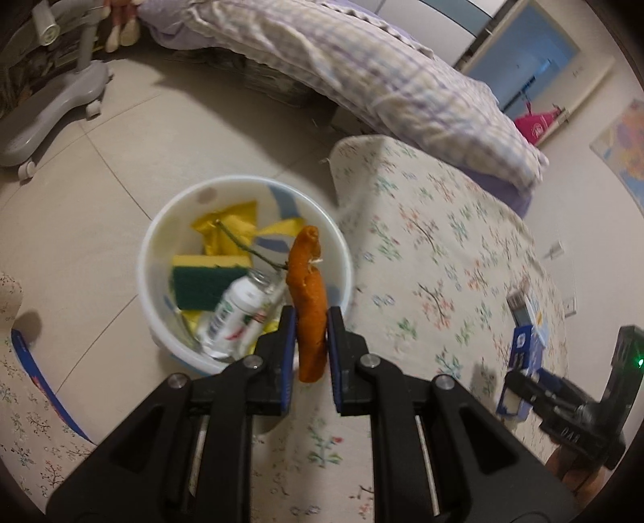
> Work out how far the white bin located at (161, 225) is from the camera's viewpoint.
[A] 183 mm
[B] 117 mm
[A]
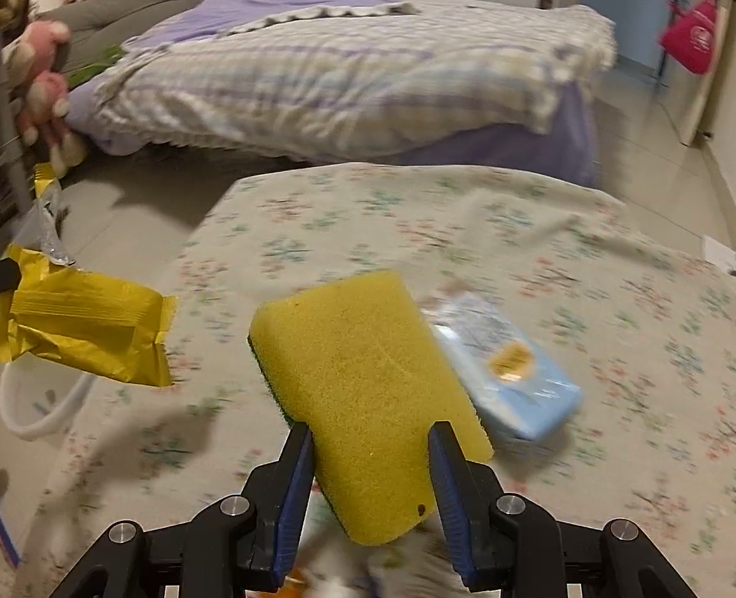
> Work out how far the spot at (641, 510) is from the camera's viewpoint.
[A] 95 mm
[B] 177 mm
[B]
